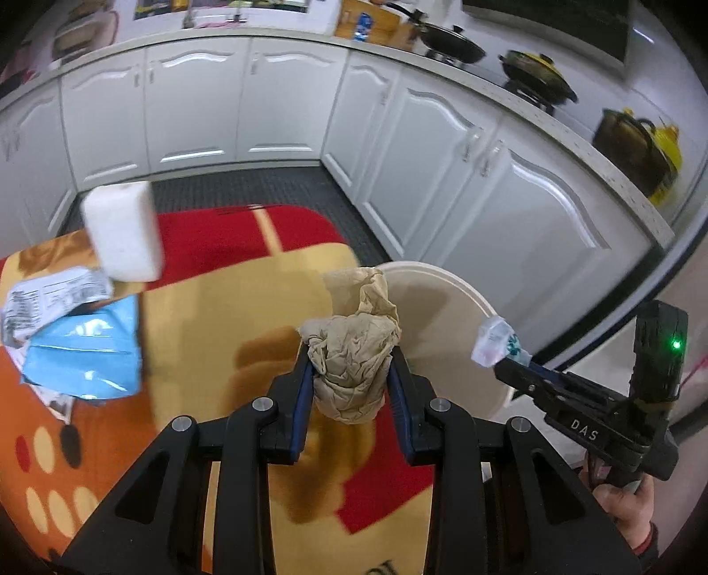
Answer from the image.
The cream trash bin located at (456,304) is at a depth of 17.1 in.
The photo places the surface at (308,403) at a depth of 3.4 in.
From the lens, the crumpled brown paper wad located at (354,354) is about 4.3 in away.
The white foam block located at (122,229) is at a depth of 5.8 in.
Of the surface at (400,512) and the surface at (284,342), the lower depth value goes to the surface at (400,512).
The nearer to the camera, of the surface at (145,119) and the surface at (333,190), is the surface at (145,119).
